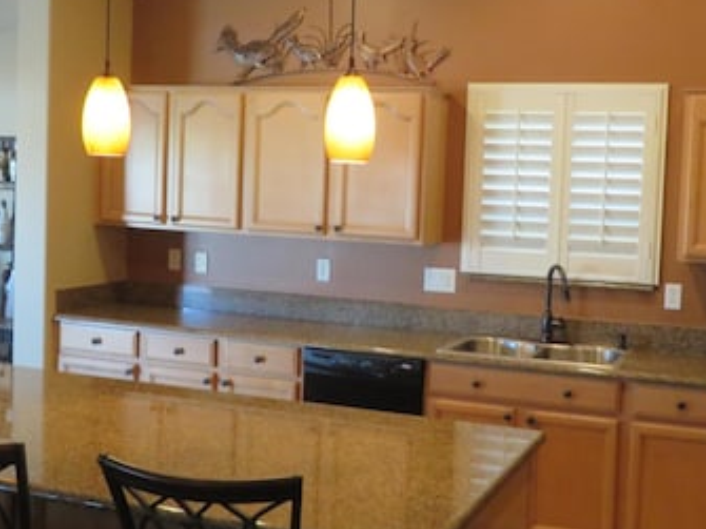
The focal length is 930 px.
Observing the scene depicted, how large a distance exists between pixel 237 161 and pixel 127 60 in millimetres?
1072

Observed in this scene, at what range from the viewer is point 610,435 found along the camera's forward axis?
3797 millimetres

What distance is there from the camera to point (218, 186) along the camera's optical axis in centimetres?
473

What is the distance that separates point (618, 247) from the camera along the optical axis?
4175 millimetres

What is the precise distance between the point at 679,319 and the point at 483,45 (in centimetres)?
158

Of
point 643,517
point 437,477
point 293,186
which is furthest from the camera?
point 293,186

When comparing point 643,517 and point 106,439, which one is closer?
point 106,439

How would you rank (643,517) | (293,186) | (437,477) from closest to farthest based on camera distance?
(437,477) < (643,517) < (293,186)

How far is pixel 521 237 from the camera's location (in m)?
4.34

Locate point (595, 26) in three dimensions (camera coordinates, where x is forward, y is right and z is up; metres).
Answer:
(4.22, 1.12, 1.10)

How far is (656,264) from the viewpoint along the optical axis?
413cm

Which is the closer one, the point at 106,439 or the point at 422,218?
the point at 106,439

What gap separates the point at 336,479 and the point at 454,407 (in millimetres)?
1801

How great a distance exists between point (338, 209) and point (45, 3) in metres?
1.83

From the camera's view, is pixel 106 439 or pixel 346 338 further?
pixel 346 338

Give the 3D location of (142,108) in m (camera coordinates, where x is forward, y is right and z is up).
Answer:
(4.89, -1.09, 0.81)

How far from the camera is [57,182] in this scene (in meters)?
4.84

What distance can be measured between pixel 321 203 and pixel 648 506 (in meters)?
2.01

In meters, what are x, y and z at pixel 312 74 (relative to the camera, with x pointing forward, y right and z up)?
(4.77, -0.20, 0.97)

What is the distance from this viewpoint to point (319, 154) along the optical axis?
4500 millimetres

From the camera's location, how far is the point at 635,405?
3759 millimetres

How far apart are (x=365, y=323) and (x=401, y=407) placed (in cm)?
75

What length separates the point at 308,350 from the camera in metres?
4.25
